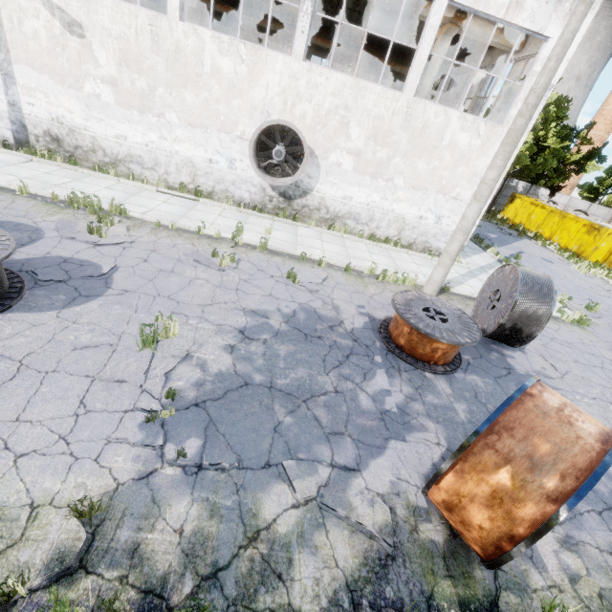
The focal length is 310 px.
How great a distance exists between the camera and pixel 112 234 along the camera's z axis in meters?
8.19

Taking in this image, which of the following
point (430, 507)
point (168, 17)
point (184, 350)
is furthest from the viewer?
point (168, 17)

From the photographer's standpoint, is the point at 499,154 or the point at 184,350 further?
the point at 499,154

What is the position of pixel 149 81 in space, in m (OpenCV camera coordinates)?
(-5.46, -7.84, 10.70)

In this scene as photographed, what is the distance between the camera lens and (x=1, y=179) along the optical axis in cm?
933

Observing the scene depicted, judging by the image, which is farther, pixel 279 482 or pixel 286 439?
pixel 286 439

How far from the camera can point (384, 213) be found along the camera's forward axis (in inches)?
519

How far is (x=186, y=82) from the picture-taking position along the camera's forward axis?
1072 centimetres

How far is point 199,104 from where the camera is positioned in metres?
11.1

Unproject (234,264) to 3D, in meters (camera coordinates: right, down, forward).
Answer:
(-1.95, -1.14, 8.36)

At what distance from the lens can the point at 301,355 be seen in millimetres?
6051

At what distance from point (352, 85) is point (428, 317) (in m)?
9.03

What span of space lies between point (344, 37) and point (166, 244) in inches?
1014

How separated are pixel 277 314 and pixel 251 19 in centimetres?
2476

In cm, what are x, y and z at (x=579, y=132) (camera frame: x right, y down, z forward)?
(2805, -1777, 3133)

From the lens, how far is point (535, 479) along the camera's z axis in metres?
2.83

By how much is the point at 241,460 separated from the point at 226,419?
0.66 metres

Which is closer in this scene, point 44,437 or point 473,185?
point 44,437

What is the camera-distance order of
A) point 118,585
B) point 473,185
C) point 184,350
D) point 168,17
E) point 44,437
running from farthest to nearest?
point 473,185 > point 168,17 > point 184,350 > point 44,437 > point 118,585

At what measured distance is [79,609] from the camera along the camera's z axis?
8.18 feet

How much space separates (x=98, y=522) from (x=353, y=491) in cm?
288

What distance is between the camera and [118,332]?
5.34m

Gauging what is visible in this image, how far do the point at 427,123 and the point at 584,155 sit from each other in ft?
109
